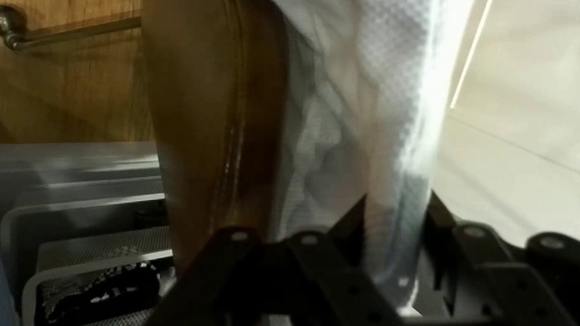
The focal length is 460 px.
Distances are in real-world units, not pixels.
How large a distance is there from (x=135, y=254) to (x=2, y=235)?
0.640 ft

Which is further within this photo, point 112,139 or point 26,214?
point 112,139

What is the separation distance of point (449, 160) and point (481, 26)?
598mm

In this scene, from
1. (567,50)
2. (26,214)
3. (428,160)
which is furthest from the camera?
(567,50)

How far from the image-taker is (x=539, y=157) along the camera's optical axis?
1379 millimetres

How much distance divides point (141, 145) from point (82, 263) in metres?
0.430

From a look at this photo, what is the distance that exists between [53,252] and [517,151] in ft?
4.130

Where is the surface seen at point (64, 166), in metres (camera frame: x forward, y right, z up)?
(0.924, -0.439, -0.007)

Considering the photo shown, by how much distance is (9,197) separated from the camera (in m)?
0.849

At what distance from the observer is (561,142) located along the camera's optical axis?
1333 mm

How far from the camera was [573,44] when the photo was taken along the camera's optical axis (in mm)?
1289

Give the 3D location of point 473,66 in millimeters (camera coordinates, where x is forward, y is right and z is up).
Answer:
(1533, 615, 324)

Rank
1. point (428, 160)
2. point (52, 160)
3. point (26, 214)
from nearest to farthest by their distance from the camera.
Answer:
point (428, 160) → point (26, 214) → point (52, 160)

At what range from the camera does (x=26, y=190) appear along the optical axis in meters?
0.856

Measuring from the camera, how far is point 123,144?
105.5 cm

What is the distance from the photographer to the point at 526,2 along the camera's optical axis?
1.384 metres

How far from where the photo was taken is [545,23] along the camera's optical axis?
1346 mm

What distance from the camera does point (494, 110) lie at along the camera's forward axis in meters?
1.489

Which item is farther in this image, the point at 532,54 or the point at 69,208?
the point at 532,54

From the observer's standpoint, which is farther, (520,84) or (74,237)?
(520,84)

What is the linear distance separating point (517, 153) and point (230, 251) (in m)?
1.421

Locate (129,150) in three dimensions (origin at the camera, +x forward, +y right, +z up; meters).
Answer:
(1.040, -0.353, 0.027)

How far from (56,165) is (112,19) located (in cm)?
30.7
